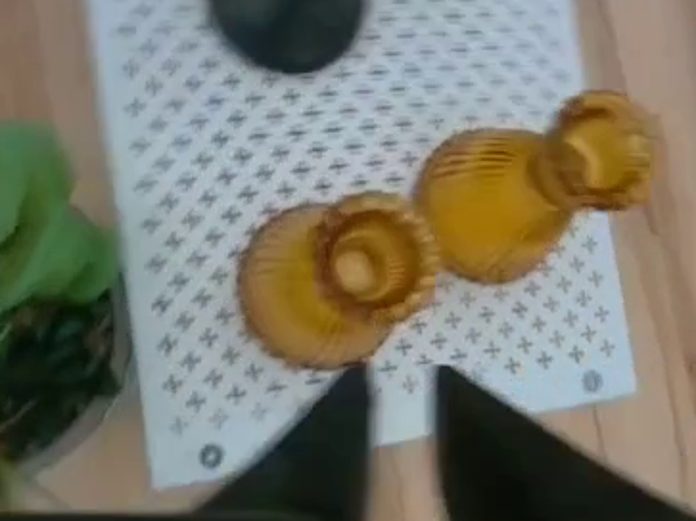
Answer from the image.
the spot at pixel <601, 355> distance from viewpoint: 28.5 cm.
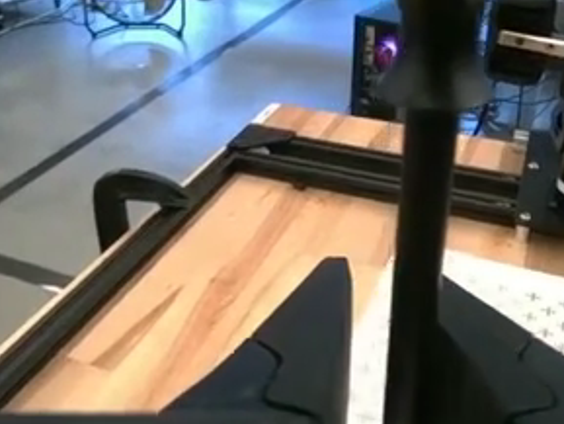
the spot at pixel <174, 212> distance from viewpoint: 64.7 cm.
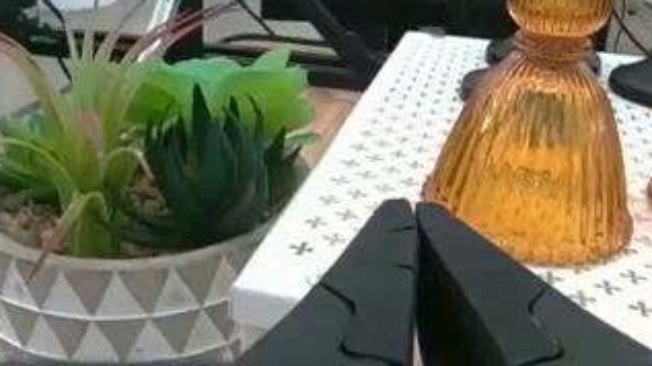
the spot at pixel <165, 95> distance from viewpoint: 23.9 cm.
